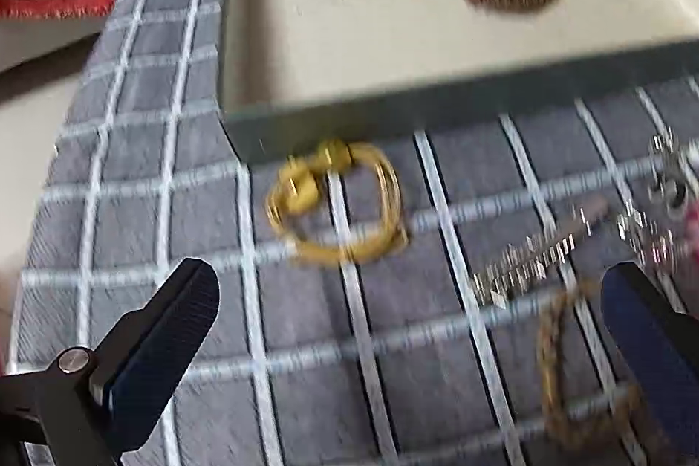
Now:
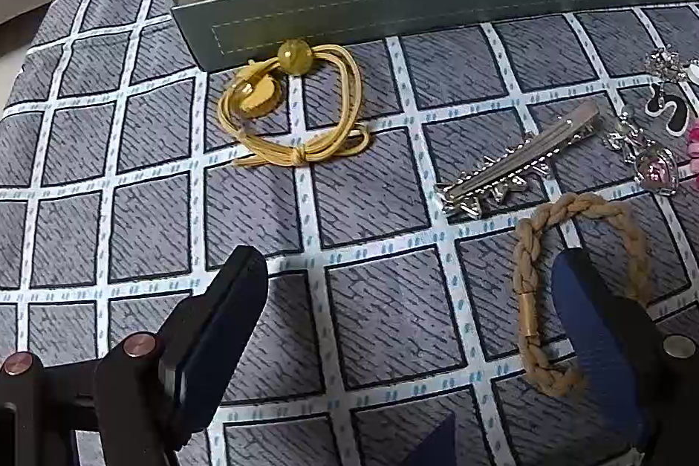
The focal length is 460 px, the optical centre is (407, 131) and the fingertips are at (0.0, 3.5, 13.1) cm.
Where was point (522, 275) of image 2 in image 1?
[544, 351]
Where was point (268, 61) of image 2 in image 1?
[308, 159]
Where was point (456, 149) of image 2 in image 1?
[483, 241]
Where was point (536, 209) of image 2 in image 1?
[554, 295]
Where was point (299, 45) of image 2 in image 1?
[337, 147]
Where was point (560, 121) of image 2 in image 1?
[573, 213]
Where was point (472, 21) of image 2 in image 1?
[492, 114]
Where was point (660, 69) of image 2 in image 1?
[661, 154]
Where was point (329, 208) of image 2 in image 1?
[374, 299]
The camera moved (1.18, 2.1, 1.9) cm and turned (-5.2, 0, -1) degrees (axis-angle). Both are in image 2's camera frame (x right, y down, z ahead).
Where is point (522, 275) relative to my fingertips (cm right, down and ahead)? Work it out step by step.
In image 1: (544, 351)
Lens distortion: too large to triangulate
Estimated depth ≈ 12.2 cm
Right of the camera ≈ 3.2 cm
Down from the camera ≈ 4.1 cm
Offset = (right, down, depth) - fingertips = (3.2, 4.1, 12.2) - (0.0, 3.5, 13.1) = (3.2, 0.6, -0.9) cm
Between the fingers? maybe
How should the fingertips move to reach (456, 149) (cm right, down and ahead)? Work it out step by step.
In image 1: (483, 241)
Lens distortion: too large to triangulate
Estimated depth ≈ 15.1 cm
Right of the camera = (x - centre x) * depth / focal length = (456 - 407) * 15.1 / 460 = 1.6 cm
Down from the camera = (y - centre y) * depth / focal length = (149 - 131) * 15.1 / 460 = 0.6 cm
Offset = (right, down, depth) - fingertips = (1.6, 0.6, 15.1) - (0.0, 3.5, 13.1) = (1.6, -2.9, 2.0) cm
Between the fingers? no
